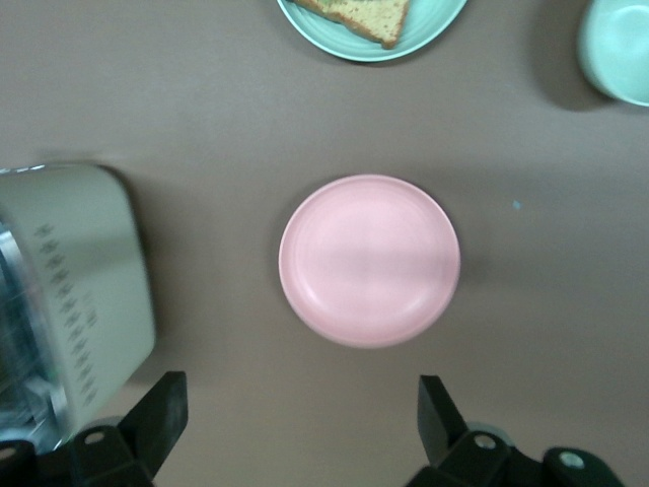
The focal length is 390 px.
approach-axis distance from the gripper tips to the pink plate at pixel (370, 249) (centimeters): 29.3
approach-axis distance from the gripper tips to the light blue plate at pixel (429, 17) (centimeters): 23.8
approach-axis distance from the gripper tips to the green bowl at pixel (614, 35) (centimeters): 22.8
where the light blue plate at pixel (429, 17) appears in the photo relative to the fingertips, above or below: above
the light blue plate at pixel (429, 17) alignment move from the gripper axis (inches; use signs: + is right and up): (4.3, 10.5)
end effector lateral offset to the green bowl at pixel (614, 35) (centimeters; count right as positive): 28.1
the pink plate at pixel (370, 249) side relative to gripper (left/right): right
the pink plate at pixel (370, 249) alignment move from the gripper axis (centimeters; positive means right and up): (5.9, 3.5)
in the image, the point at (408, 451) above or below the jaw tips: below
